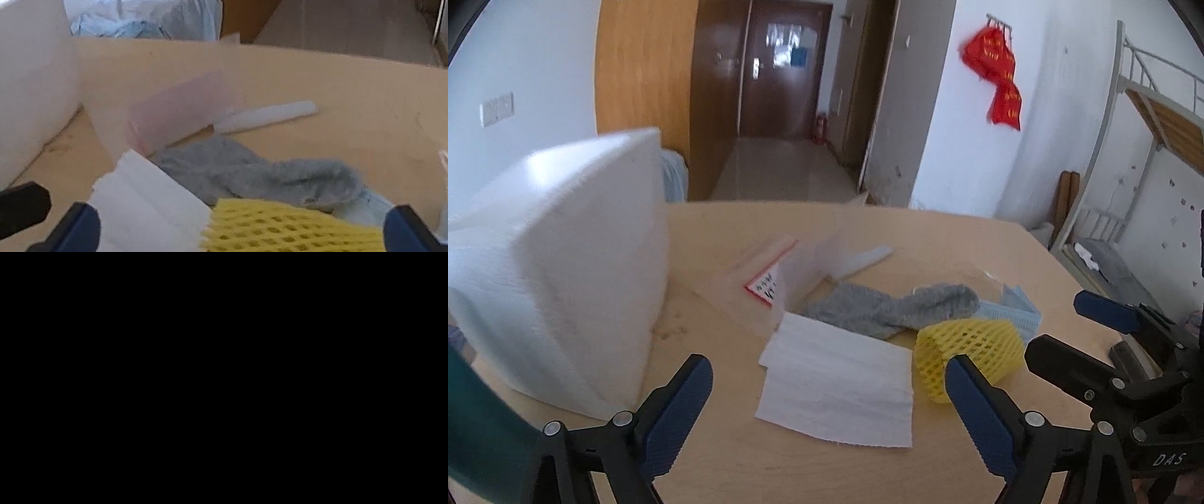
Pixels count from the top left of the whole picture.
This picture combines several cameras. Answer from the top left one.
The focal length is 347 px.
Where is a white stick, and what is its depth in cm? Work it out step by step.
Pixel: (268, 116)
Opposite edges: (212, 127), (316, 106)
Apparent span = √((316 - 212)² + (127 - 106)²) = 106 px
Physical span ≈ 10.9 cm
Depth = focal length × physical span / apparent span = 347 × 10.9 / 106 = 35.7 cm
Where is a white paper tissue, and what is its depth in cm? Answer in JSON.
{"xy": [144, 229], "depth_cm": 24.0}
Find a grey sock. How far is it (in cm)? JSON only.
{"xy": [257, 175], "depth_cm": 26.2}
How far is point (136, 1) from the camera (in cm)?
148.2
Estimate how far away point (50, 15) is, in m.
0.307
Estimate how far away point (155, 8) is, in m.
1.375
